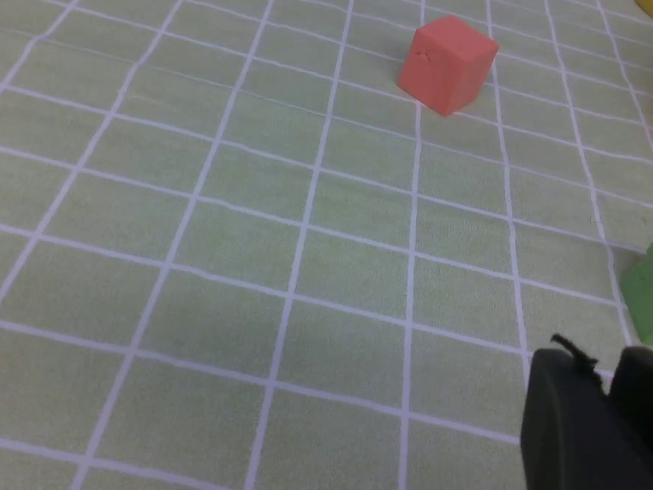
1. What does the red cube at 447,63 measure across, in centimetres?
4.8
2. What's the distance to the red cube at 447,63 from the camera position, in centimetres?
35.5
